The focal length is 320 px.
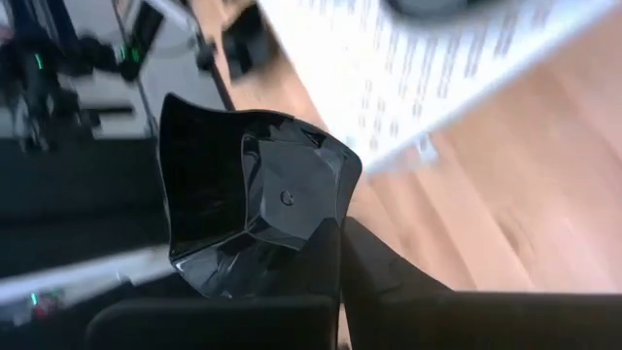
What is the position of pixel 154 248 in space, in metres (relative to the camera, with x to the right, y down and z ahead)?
(-1.073, 0.500, 2.162)

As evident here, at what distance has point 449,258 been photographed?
0.980 ft

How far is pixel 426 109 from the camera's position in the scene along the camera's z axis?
0.17 m

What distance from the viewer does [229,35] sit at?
432mm

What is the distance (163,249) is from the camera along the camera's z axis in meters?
2.23

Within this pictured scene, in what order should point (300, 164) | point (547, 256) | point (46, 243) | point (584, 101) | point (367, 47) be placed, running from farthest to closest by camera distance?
point (46, 243) → point (547, 256) → point (584, 101) → point (367, 47) → point (300, 164)

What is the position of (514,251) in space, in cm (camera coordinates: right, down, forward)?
(17.3, 6.4, 26.3)

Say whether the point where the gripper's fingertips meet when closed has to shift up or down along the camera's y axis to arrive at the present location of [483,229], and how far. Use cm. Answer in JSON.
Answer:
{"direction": "down", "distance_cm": 2.9}

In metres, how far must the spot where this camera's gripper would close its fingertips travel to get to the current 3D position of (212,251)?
0.06

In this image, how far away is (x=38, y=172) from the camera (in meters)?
1.85

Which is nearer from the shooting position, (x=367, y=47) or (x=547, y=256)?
(x=367, y=47)

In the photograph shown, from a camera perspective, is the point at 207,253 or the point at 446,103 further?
the point at 446,103

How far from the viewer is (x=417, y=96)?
0.17 m

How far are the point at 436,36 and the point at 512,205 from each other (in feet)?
0.57

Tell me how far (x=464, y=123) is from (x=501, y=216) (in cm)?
8.6

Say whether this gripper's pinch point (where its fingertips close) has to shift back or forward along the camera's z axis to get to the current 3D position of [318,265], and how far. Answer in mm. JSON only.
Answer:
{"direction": "back", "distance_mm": 40}

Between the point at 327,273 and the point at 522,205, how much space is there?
0.844 ft

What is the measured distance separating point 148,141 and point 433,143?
8.331ft

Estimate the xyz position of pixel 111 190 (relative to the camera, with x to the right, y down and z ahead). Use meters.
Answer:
(-1.313, 0.093, 2.070)

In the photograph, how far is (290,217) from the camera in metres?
0.13

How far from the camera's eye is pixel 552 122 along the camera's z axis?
0.790ft

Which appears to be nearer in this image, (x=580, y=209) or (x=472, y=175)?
(x=580, y=209)

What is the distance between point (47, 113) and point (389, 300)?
66.4cm

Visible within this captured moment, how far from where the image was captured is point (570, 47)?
231 millimetres

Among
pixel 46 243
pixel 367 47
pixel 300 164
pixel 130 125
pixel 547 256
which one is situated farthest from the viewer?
pixel 130 125

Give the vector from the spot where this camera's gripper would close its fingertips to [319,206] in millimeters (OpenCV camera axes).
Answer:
(-7, -6, 17)

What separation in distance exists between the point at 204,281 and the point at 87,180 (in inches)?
91.58
